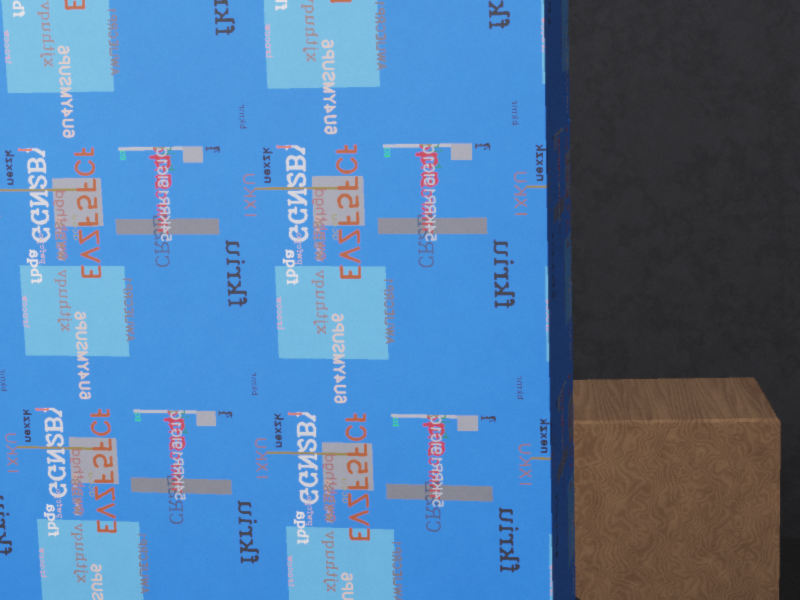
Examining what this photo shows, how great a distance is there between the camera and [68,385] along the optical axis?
411 mm

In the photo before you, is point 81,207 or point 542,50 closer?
point 542,50

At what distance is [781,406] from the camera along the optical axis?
3494 millimetres

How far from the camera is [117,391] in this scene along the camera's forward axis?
40.9cm

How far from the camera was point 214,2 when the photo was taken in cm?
38.8

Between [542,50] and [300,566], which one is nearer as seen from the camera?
[542,50]

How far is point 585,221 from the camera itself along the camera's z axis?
3.515 metres

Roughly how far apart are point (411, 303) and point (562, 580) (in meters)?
0.079

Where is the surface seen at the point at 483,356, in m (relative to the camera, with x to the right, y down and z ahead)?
(0.018, 0.012, 0.392)

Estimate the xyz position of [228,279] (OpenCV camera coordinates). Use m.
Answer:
(-0.038, -0.005, 0.399)

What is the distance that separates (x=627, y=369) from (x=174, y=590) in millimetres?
3175

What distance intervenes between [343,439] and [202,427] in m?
0.033

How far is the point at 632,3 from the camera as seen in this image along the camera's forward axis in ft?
11.215

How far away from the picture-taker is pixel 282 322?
0.399 meters

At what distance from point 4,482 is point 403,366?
100 millimetres

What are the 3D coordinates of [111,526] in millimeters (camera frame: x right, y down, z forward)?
(-67, 52, 416)

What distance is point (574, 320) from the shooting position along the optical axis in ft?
11.668

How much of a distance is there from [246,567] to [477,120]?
0.115 meters

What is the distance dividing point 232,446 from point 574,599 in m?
0.102

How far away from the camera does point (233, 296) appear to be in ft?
1.312
